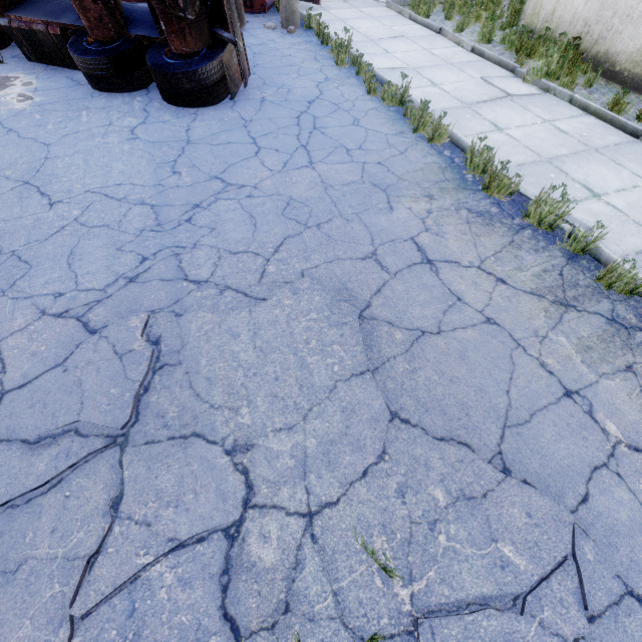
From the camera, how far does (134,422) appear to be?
2.43 metres

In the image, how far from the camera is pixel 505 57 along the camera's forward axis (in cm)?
759

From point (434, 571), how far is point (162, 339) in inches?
104

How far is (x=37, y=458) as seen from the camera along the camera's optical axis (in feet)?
7.32

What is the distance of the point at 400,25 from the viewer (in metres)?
8.92

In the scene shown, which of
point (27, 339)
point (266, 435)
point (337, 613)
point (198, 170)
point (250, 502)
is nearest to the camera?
point (337, 613)

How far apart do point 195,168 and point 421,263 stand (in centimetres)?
337

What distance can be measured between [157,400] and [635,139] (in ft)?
26.2

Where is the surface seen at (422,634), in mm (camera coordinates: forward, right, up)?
(1773, 563, -1732)

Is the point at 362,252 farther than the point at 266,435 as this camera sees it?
Yes

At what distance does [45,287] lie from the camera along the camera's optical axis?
125 inches

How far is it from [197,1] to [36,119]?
3149 millimetres

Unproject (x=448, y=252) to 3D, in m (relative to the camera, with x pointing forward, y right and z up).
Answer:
(3.63, 1.45, 0.78)

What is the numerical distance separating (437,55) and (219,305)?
840cm

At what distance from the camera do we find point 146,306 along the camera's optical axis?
121 inches

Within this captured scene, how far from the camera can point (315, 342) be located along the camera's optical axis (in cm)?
281

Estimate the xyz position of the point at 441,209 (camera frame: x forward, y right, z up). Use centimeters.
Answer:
(409, 154, 143)

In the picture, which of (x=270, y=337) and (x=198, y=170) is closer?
(x=270, y=337)

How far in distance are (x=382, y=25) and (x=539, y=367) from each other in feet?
34.5

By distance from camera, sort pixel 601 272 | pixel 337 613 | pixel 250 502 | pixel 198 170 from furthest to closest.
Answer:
pixel 198 170 → pixel 601 272 → pixel 250 502 → pixel 337 613

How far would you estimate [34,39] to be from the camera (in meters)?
6.11

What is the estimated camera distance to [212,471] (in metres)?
2.25

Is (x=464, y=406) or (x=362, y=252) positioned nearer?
(x=464, y=406)
